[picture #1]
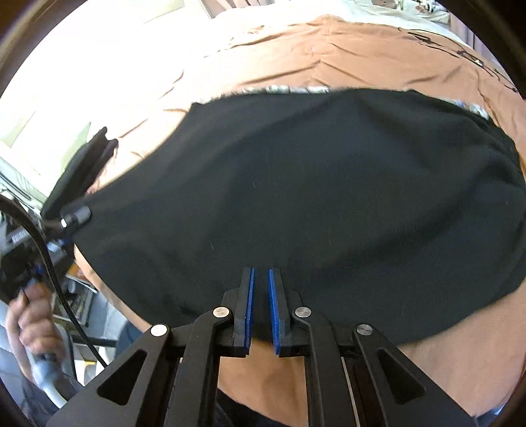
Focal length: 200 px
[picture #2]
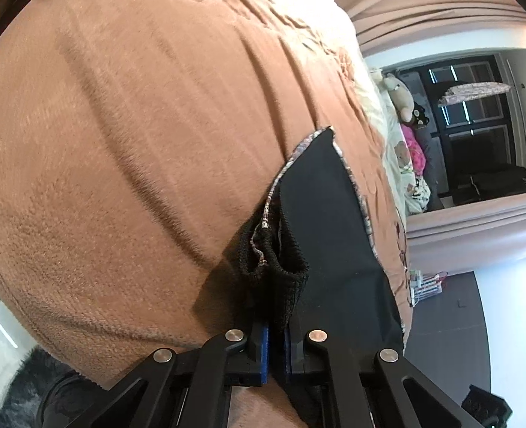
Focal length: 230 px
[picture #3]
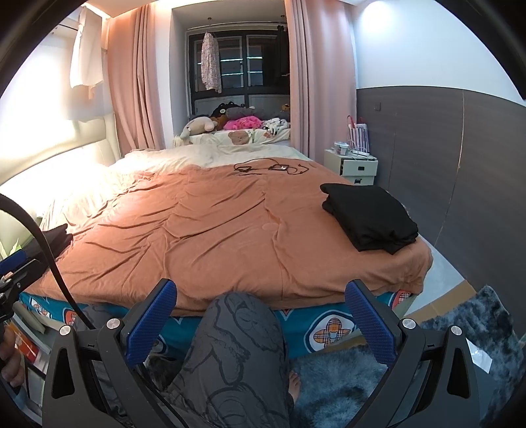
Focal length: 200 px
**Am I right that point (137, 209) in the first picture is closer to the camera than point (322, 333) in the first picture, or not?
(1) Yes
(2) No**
2

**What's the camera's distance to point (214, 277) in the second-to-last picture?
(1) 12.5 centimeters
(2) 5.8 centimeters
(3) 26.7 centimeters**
1

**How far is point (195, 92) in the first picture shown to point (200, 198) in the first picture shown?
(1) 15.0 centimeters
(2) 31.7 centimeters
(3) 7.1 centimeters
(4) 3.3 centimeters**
2

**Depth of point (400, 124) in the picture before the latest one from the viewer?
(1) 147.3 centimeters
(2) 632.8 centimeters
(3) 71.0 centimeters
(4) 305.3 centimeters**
1

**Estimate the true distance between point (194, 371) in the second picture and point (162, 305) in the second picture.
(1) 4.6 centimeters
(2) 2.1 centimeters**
1

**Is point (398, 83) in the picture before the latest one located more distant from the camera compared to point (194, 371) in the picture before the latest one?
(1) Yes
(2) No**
1

